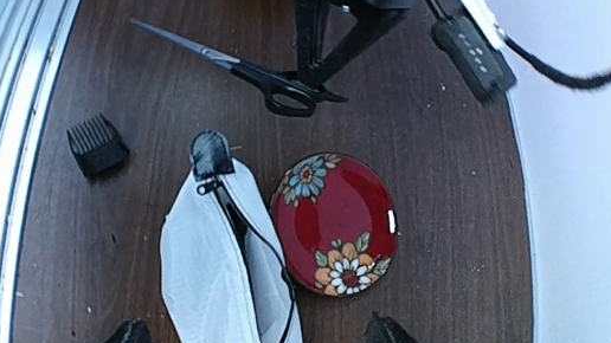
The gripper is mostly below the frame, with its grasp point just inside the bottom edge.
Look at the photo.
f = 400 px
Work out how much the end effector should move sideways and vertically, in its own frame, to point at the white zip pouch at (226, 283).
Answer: left 0.9 inches; down 6.0 inches
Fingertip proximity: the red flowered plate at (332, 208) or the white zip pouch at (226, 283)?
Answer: the white zip pouch
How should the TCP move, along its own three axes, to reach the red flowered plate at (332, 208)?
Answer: right 3.3 inches; down 6.6 inches; forward 11.6 inches
